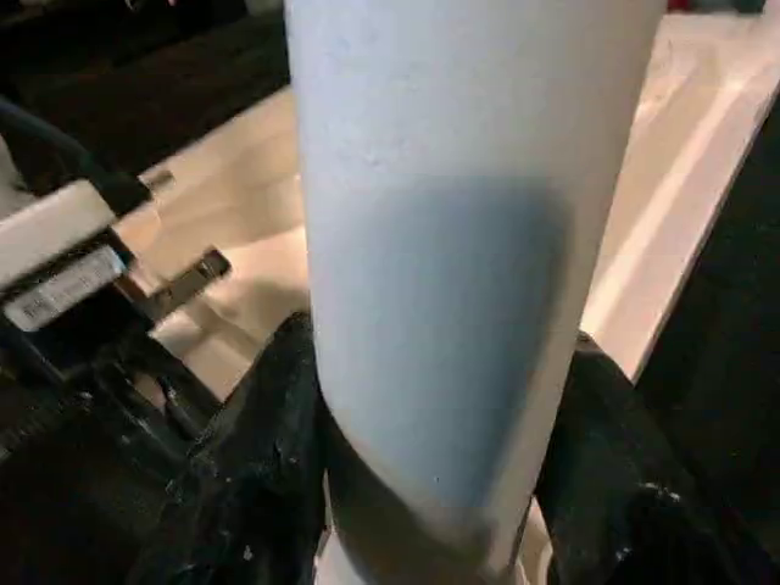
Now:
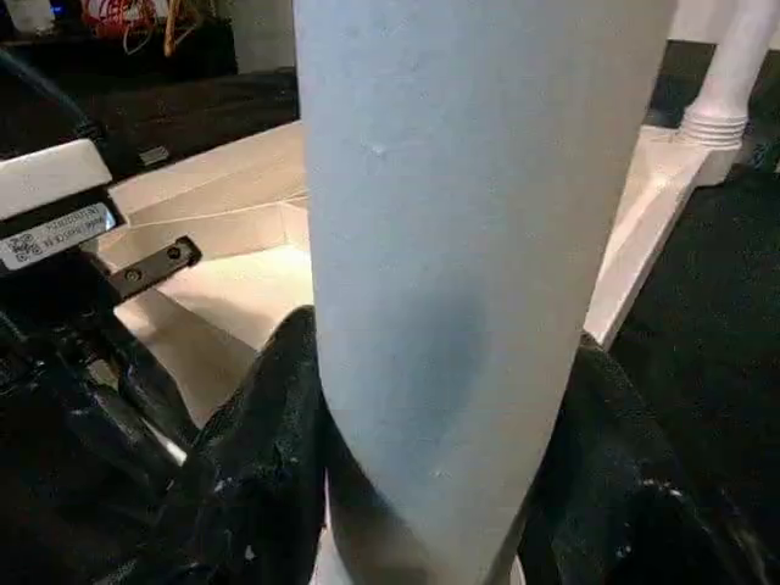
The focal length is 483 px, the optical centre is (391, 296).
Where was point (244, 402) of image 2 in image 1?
on the gripper
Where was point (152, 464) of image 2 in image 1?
hidden
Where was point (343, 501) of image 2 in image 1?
on the gripper
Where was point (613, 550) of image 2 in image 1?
on the gripper
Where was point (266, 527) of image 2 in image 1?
on the gripper
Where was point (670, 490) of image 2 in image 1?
on the gripper
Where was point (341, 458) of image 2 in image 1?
on the gripper
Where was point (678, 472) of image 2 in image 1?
on the gripper
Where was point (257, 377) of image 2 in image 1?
on the gripper
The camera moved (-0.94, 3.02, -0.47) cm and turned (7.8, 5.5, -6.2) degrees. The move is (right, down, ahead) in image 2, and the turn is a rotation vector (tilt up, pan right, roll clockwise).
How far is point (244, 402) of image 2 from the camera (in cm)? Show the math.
Match in image 1: it moves with the camera, so can't triangulate
Depth by eye: about 6.6 cm
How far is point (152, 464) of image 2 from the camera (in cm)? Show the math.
Match in image 1: hidden, so can't triangulate
Depth by eye: about 17.2 cm
